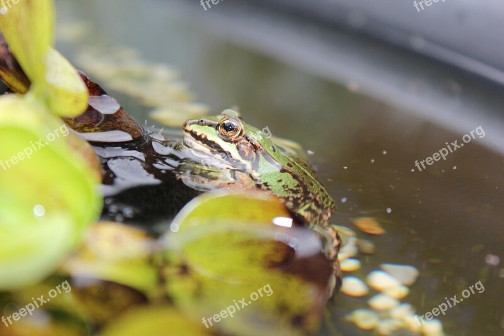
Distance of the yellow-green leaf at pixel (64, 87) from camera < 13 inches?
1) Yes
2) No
1) Yes
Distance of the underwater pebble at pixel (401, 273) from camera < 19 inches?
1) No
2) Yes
2) Yes
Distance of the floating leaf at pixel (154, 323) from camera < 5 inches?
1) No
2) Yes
1) No
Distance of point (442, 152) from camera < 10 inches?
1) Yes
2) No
2) No
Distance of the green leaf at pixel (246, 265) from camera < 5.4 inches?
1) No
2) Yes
1) No
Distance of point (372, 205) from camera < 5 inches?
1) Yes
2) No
2) No
